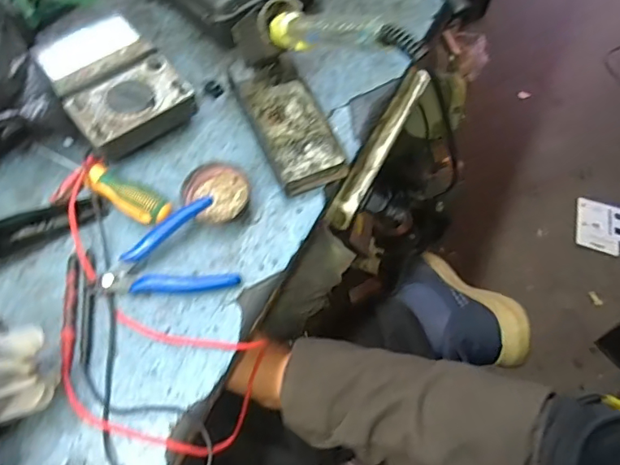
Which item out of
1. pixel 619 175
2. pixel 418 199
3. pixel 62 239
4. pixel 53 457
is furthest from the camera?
pixel 619 175

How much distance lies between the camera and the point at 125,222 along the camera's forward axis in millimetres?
446

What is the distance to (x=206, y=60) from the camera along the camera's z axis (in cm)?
55.2

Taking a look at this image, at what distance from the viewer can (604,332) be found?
4.266ft

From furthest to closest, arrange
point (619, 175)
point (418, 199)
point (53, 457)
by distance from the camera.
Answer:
point (619, 175)
point (418, 199)
point (53, 457)

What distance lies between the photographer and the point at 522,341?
0.638m

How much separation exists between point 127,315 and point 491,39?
1829 millimetres

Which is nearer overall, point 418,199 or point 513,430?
point 513,430

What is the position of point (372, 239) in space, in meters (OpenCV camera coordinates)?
(0.158, 0.015, 1.304)

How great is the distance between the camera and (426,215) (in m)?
1.397

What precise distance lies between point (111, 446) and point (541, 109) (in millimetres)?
1672

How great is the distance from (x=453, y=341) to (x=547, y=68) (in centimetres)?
146.3

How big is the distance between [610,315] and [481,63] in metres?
0.884

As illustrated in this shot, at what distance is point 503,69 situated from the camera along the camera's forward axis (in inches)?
68.50

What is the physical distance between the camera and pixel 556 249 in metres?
1.402

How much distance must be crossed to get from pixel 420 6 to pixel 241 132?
0.947 feet

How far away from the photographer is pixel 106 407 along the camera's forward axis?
0.369m

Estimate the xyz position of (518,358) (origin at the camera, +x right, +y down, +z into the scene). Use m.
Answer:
(0.252, 0.152, 0.640)

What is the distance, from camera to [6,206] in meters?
0.449

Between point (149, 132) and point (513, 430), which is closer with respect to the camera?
point (513, 430)

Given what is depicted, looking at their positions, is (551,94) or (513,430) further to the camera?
(551,94)

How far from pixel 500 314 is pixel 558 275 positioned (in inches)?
32.67

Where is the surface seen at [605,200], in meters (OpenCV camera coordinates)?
(0.847, -0.098, 1.494)
